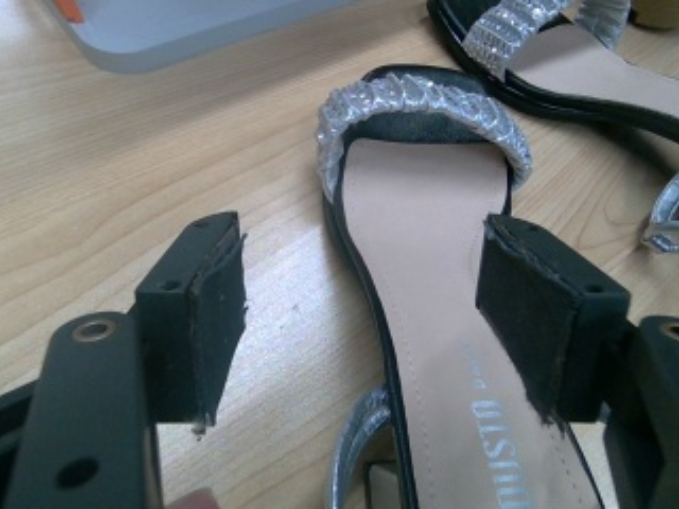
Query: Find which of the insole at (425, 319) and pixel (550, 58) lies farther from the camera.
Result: Pixel (550, 58)
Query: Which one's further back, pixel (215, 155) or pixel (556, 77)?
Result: Pixel (556, 77)
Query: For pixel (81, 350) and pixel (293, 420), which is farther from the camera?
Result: Pixel (293, 420)
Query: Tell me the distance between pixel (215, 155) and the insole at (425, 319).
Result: About 12.4 centimeters
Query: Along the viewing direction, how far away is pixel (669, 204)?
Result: About 22.2 centimeters
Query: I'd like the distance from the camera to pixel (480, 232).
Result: About 19.5 centimeters
